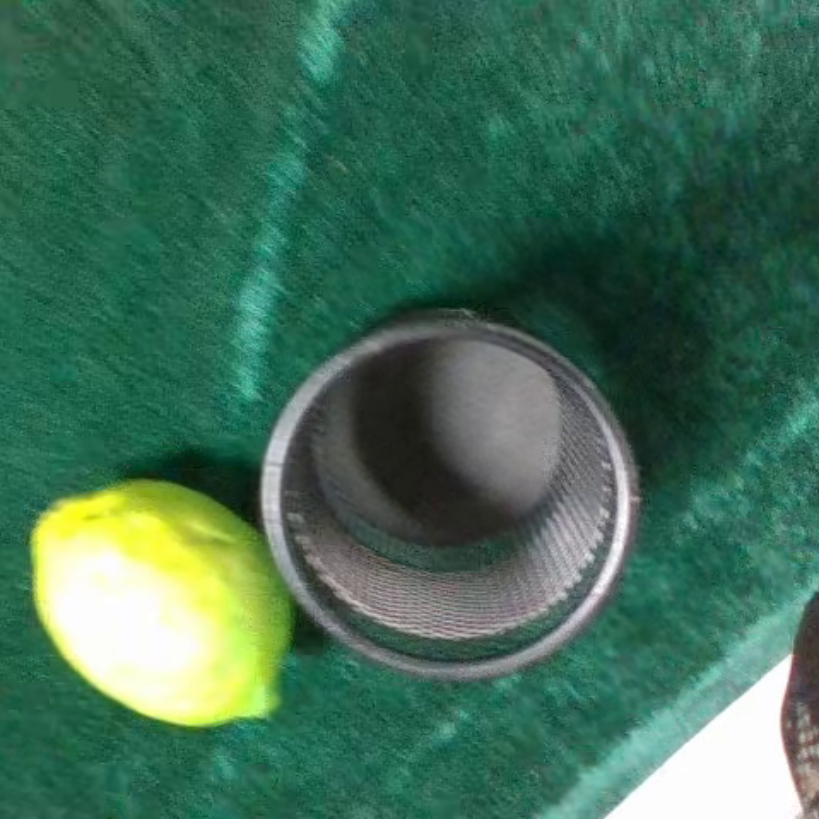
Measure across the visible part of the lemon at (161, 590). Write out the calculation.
Real size ≈ 7.3 cm
Edges: (161, 481), (161, 720)
Size in the image = 720 - 481 = 239 px
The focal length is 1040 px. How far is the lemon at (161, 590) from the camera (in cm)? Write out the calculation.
Distance from the camera = focal length * real size / size in the image = 1040 * 7.3 / 239 = 31.8 cm
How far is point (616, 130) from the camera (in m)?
0.321
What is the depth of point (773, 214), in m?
0.322
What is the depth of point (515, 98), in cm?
32.2
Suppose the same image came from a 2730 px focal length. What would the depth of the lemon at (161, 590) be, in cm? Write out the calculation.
Distance from the camera = focal length * real size / size in the image = 2730 * 7.3 / 239 = 83.4 cm
